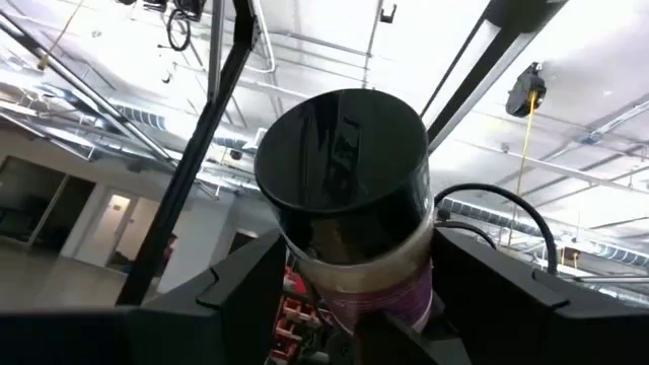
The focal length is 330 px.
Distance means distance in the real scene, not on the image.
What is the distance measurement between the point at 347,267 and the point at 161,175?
232.81 inches

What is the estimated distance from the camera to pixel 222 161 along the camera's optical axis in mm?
4868

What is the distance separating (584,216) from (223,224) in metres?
4.991

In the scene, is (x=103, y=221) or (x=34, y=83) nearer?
(x=34, y=83)

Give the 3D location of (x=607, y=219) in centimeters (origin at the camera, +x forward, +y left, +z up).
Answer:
(389.6, -339.3, -42.0)

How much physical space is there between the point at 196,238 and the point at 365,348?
5.478 metres

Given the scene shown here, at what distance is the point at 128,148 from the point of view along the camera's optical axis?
5028mm

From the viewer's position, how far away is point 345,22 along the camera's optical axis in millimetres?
2451

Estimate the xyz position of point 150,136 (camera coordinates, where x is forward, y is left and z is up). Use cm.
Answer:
(477.8, 257.5, 70.8)

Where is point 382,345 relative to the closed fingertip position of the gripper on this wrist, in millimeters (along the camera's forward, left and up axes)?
(5, -9, -38)

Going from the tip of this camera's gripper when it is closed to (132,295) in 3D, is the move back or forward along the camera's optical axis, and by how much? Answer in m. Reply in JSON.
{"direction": "forward", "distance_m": 0.523}

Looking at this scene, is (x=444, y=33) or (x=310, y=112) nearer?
(x=310, y=112)

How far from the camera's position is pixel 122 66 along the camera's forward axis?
3.794 meters

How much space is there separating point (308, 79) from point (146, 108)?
2.408 m

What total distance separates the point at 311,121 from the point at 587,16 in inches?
95.59

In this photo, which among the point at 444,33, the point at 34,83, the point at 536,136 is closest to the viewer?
the point at 444,33

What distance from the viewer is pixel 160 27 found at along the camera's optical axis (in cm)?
294.4

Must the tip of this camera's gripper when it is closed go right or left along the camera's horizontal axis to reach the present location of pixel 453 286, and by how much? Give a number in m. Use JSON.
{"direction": "right", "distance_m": 0.025}

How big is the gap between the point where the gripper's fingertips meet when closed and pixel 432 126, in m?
1.945

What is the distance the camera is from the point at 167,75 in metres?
3.678

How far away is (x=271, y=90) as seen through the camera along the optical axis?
3456 millimetres

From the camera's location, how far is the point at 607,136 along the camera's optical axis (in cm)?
266.1

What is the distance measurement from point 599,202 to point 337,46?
3388 millimetres

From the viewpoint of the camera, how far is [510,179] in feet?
12.262

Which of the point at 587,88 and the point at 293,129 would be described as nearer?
the point at 293,129

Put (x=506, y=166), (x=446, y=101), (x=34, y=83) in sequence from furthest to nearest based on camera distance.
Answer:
(x=34, y=83) > (x=506, y=166) > (x=446, y=101)

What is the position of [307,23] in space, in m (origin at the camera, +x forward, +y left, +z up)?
(2.578, 0.144, 1.272)
